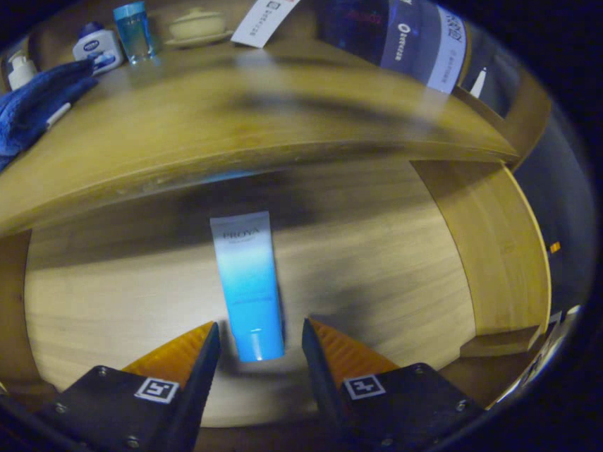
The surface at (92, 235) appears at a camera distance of 15.8 centimeters.
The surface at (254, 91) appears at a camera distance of 9.8 centimeters.
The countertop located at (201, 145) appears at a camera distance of 7.3 centimeters.
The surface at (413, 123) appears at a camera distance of 10.1 centimeters.
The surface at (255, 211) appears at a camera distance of 19.7 centimeters.
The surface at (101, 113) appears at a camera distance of 8.7 centimeters.
